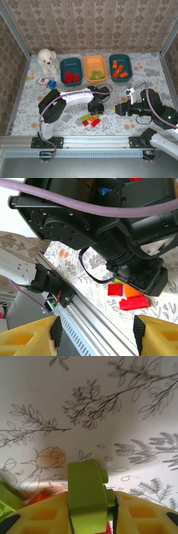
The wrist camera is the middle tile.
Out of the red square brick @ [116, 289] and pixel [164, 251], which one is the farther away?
red square brick @ [116, 289]
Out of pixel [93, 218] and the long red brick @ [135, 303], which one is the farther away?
long red brick @ [135, 303]
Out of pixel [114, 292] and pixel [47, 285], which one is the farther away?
pixel [47, 285]
